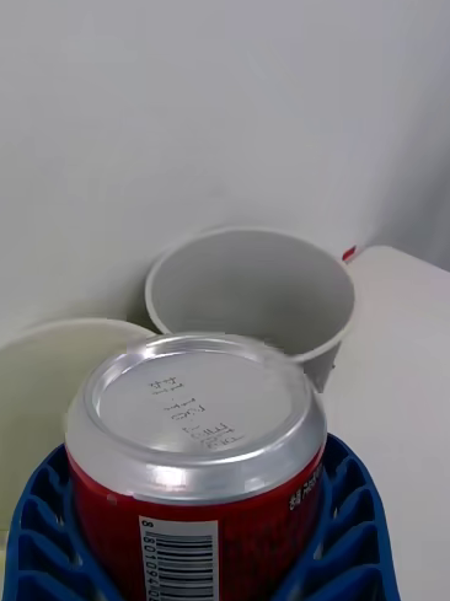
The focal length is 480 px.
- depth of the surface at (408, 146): 829mm
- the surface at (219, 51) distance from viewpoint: 441mm
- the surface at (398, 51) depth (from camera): 660mm
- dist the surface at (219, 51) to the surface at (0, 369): 351mm
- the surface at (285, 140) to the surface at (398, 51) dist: 243mm
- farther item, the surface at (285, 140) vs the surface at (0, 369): the surface at (285, 140)
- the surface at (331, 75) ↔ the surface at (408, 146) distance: 311mm
